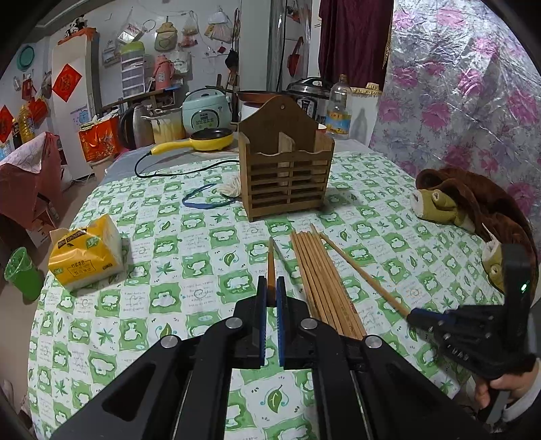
### How far away does pixel (371, 262) sit from the point where this was shot?
0.289 meters.

### Range to pixel (399, 183)?
0.502 meters.

### Work out which of pixel (423, 349) and pixel (127, 265) is closer to the camera.
Pixel (423, 349).

### How much distance separates the camera from pixel (186, 221)?
0.338 meters.

### Distance of pixel (350, 345) from the lens?
0.066 meters.

### Estimate the camera's range to pixel (286, 134).
0.329 meters.

### Quick check: how far is pixel (399, 183) from pixel (350, 345)?
0.577 meters.

